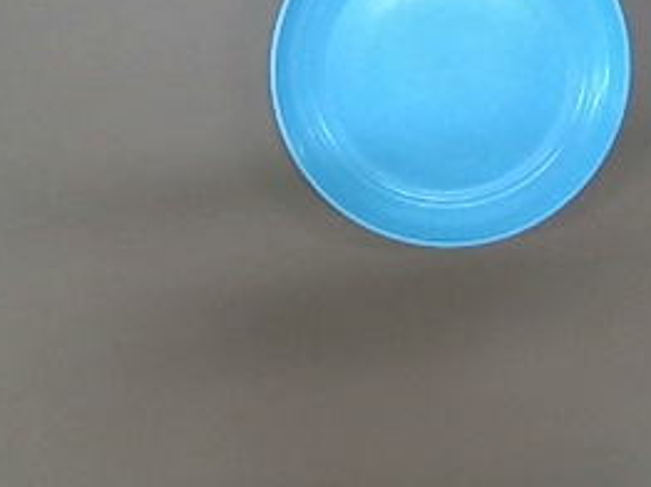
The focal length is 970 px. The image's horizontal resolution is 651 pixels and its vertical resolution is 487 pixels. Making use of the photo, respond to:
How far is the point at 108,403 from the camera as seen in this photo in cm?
61.5

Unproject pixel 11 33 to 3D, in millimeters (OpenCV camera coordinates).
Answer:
(-181, -121, 550)

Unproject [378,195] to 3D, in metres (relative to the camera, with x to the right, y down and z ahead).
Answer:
(0.031, -0.029, 0.554)

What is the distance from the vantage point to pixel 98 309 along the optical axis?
1.957 feet

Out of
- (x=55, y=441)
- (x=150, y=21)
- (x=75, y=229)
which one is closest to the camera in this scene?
(x=150, y=21)

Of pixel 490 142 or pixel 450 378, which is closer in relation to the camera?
pixel 490 142

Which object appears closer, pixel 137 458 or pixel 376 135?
pixel 376 135

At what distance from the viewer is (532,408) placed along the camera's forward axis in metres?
0.603

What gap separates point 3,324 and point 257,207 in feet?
0.573

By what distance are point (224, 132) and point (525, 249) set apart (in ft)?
0.626

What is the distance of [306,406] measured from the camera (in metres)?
0.609

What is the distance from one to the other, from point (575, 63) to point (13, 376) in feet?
1.277

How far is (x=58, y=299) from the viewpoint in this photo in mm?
596

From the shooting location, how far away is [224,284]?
58.8 centimetres

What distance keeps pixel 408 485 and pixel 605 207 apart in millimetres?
214

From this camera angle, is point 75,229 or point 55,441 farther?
point 55,441

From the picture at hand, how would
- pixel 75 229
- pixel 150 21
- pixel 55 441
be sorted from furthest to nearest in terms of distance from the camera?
pixel 55 441, pixel 75 229, pixel 150 21

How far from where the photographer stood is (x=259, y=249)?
1.906 feet

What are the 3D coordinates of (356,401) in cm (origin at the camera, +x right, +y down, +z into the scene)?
(2.0, 9.6, 60.7)

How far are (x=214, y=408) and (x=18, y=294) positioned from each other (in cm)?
13.9

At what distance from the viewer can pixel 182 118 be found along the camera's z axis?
0.560 metres

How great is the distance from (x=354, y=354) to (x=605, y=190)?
180mm

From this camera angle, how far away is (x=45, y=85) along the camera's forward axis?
1.830 ft
